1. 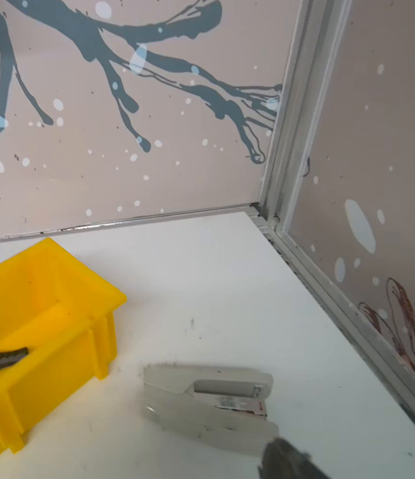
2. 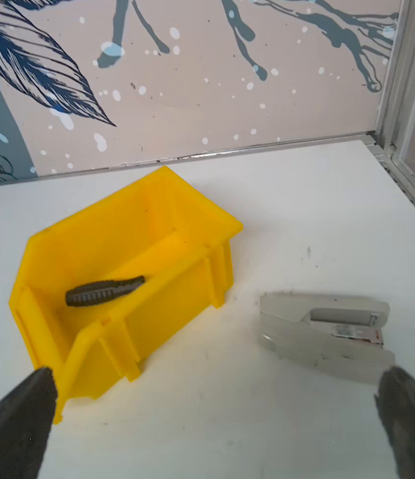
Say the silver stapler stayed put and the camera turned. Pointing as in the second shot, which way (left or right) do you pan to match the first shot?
right

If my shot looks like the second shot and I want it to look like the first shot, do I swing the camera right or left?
right

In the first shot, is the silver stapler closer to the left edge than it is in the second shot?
yes

